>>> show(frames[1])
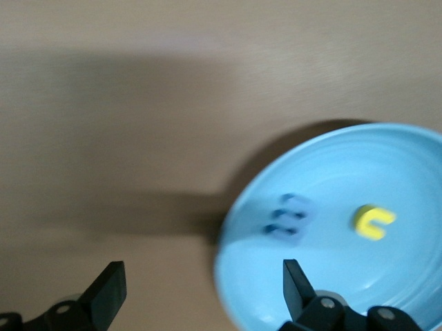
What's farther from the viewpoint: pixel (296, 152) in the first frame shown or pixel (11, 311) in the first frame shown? pixel (11, 311) in the first frame shown
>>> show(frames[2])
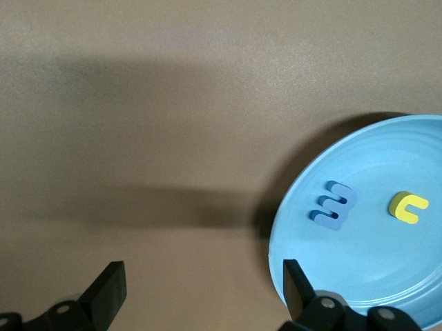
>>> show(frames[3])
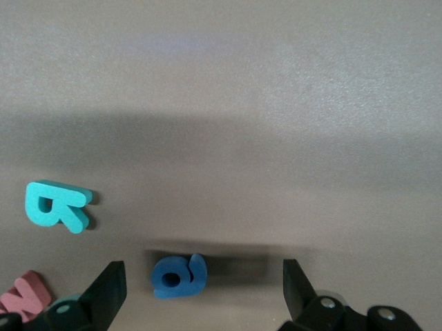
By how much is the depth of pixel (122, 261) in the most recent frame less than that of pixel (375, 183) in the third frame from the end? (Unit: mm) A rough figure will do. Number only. 49
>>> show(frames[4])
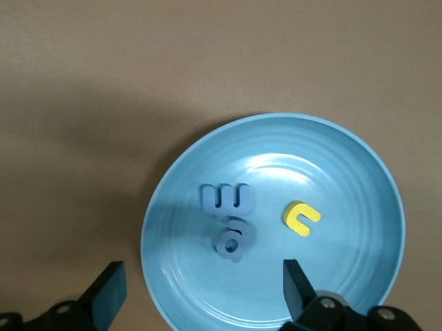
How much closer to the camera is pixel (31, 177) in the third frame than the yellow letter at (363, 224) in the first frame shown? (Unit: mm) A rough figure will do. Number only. 40
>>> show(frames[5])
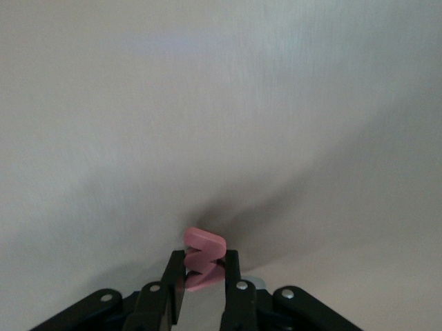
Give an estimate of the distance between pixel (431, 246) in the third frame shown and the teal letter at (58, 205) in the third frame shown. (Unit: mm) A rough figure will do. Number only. 220
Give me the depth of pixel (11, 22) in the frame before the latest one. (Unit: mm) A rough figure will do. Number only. 179
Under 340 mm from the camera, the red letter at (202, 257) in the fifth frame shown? yes
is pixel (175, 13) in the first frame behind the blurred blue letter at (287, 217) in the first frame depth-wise no
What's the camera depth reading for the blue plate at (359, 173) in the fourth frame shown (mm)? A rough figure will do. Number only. 205
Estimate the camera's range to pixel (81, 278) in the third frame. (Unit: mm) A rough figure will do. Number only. 167
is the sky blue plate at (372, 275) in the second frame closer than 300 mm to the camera yes
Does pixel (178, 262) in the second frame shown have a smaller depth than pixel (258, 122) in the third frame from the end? no
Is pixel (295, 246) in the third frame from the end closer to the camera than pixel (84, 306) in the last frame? no
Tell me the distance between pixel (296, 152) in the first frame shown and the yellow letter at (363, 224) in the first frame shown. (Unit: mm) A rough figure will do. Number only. 87
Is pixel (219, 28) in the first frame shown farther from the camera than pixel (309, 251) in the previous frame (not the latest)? no
